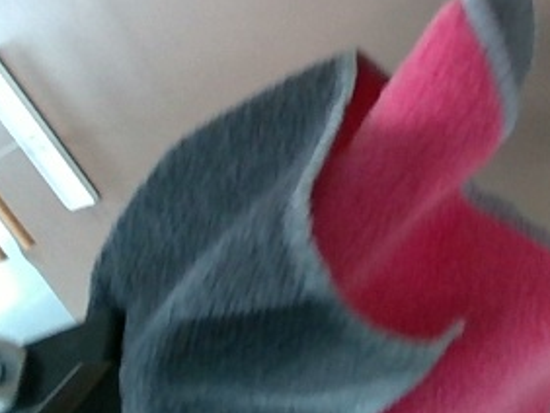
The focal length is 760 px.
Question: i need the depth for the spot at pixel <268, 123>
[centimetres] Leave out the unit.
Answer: 18.7

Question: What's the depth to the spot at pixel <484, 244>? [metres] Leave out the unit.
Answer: 0.202

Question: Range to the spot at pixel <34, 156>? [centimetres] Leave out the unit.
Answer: 109.0

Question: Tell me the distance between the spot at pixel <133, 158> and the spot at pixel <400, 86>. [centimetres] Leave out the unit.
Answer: 75.6

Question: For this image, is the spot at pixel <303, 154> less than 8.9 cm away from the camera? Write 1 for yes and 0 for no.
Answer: 0

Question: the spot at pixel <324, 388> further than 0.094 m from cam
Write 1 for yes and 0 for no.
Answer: 1

